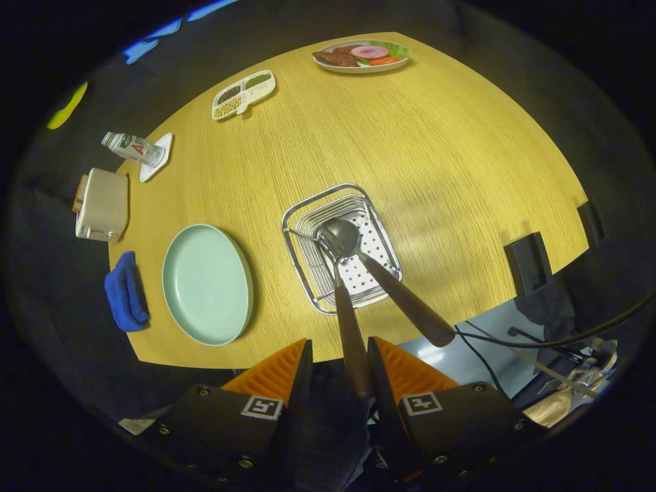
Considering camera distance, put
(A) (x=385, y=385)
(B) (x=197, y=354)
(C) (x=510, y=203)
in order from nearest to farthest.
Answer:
(A) (x=385, y=385) → (C) (x=510, y=203) → (B) (x=197, y=354)

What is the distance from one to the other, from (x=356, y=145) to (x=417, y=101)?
0.516 feet

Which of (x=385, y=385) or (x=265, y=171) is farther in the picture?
(x=265, y=171)

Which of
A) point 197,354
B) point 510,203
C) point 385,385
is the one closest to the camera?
point 385,385

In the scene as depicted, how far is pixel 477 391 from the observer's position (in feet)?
0.18

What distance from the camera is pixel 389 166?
0.27m

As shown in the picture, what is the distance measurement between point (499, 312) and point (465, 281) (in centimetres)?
91.8

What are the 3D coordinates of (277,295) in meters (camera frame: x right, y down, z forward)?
(-0.070, 0.077, 0.289)

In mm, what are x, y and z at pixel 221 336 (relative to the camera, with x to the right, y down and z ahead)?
(-168, 159, 286)

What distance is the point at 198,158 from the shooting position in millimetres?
369

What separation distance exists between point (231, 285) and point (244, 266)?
0.173 ft

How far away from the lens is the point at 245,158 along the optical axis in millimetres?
332

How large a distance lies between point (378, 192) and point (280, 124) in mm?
232

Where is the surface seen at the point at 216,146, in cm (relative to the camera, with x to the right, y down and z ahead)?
(-22.7, -22.9, 35.8)

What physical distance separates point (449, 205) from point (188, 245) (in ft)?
1.33

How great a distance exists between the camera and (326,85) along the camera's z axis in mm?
314

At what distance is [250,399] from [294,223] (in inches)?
9.93

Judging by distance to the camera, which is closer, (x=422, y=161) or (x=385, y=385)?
(x=385, y=385)

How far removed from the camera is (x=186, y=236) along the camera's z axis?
0.32 meters

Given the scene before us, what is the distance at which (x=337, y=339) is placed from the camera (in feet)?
0.86

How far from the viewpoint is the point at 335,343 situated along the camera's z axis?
26.3 cm

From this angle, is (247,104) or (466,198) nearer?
(466,198)

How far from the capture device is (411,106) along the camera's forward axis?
26.7 centimetres
